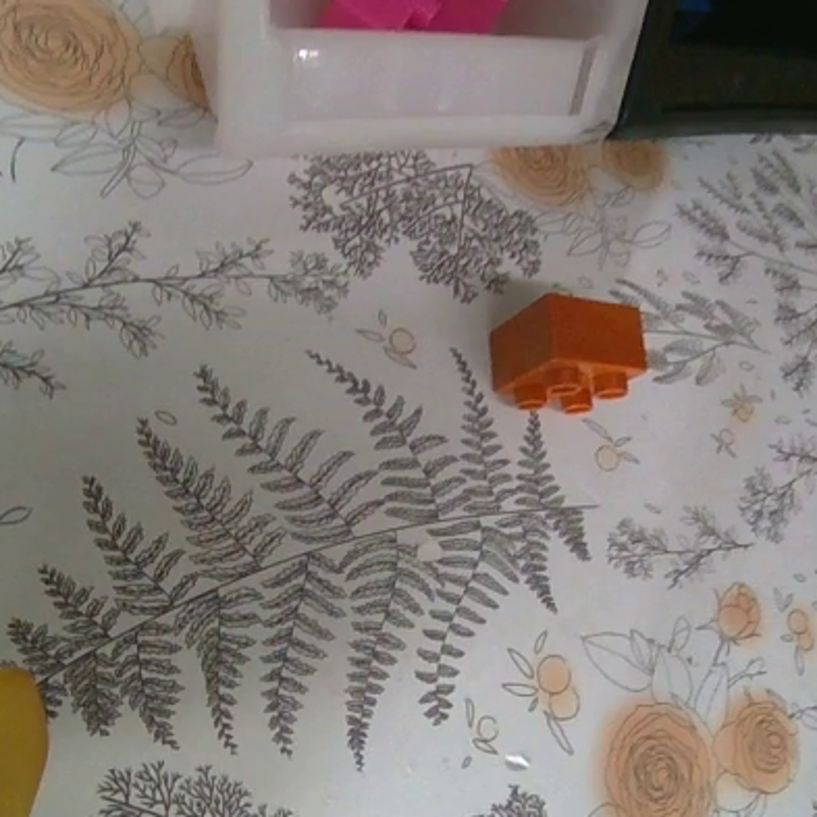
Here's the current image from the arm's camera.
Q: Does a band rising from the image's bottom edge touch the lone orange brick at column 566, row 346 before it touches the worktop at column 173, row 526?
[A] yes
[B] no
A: [B] no
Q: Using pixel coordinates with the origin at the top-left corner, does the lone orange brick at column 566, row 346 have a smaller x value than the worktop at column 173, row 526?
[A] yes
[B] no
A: [B] no
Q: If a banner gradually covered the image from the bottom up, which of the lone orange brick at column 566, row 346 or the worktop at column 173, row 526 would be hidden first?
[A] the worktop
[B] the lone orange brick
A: [A] the worktop
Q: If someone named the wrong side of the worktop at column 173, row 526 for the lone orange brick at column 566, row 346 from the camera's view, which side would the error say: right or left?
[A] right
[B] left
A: [B] left
